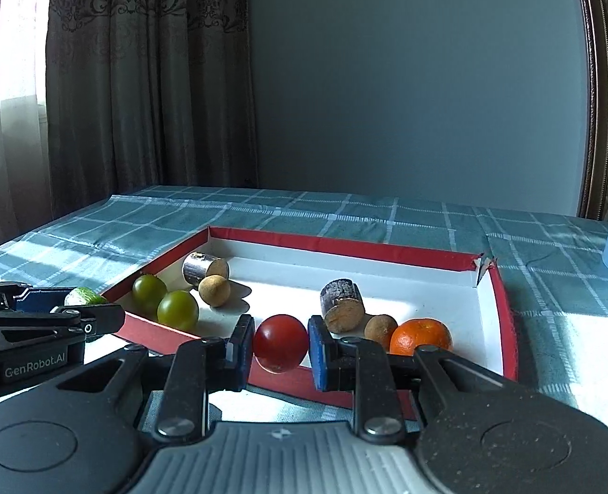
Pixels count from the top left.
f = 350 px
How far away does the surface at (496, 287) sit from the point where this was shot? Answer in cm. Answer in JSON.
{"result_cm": 28.1}

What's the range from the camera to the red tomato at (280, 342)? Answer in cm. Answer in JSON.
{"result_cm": 12.9}

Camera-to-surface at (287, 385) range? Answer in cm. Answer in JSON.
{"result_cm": 21.0}

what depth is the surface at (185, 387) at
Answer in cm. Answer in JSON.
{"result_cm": 6.9}

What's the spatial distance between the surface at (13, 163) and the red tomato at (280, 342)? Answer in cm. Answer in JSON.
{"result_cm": 97.9}

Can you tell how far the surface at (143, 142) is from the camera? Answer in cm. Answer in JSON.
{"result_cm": 94.2}

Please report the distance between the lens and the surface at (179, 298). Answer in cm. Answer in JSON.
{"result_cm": 26.6}

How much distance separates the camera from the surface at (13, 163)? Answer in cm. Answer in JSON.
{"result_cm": 68.6}

